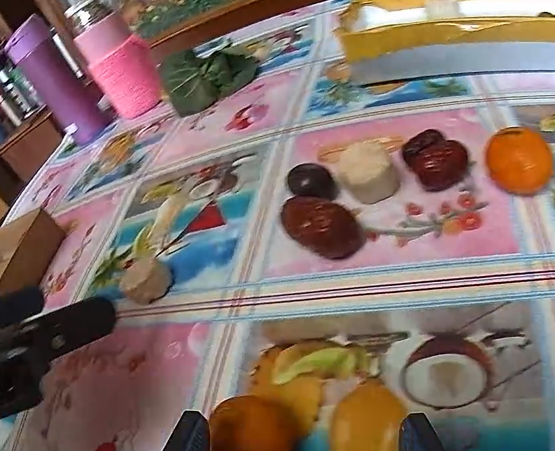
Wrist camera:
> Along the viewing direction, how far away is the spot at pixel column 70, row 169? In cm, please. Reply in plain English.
In camera coordinates, the spot at pixel column 70, row 169 has a depth of 50.7cm.
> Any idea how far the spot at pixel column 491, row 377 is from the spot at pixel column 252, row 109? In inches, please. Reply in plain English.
Going straight from the spot at pixel column 491, row 377 to the spot at pixel column 252, row 109 covers 12.0in.
